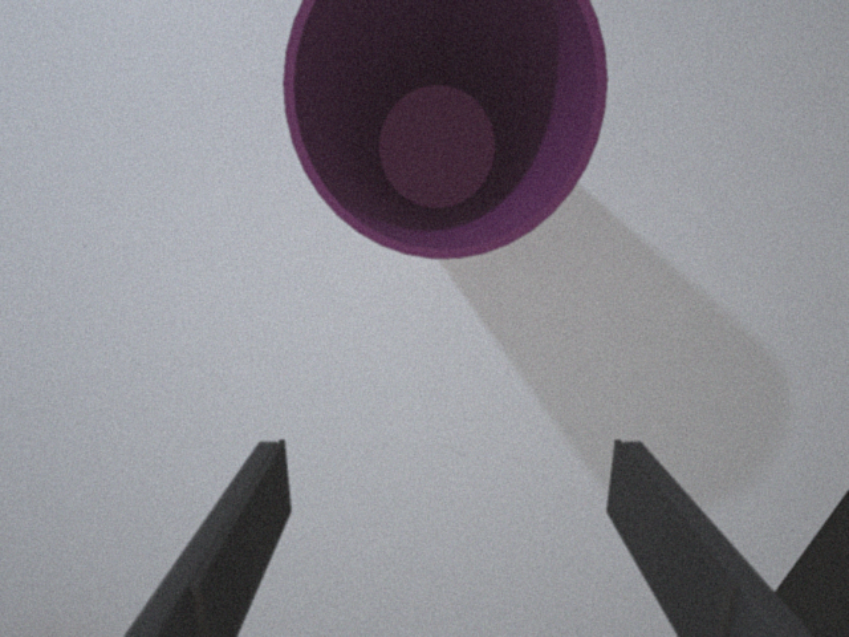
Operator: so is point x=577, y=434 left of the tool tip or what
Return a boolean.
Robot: False
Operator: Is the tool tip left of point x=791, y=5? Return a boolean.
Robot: True
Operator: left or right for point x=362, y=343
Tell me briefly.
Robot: To grasp point x=362, y=343, the jaws have to slide left.
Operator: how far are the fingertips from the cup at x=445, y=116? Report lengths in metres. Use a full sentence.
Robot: Right now, the cup at x=445, y=116 is 0.180 m from the gripper tips.
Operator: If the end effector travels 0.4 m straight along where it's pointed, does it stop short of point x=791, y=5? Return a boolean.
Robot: False
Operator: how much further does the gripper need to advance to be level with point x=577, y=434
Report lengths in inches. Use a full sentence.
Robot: Along where the gripper points, the separation between its tips and point x=577, y=434 is 6.0 in.
